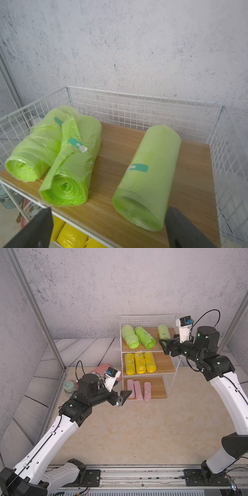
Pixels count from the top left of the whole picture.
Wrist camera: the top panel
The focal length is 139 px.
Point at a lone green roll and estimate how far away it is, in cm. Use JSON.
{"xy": [148, 178], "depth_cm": 14.5}
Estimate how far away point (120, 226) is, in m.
0.147
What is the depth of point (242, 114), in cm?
30.9
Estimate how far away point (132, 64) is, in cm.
36.9
